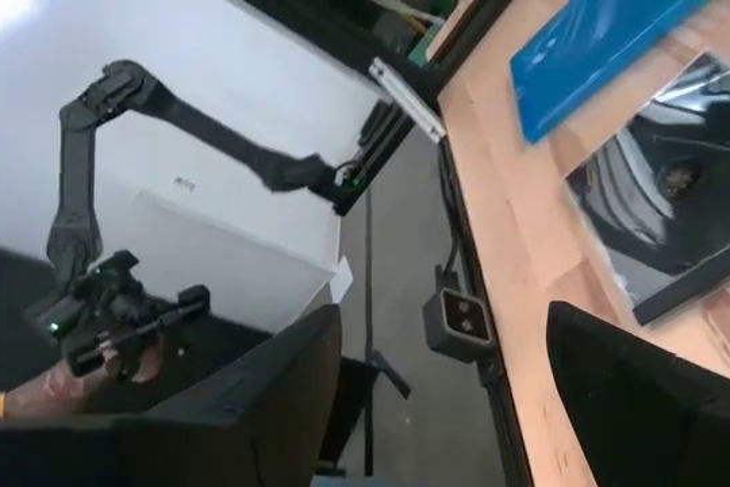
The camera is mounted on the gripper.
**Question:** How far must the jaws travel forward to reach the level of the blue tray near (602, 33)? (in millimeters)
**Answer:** I'd say 318 mm.

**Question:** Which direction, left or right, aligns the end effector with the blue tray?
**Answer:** I'd say right.

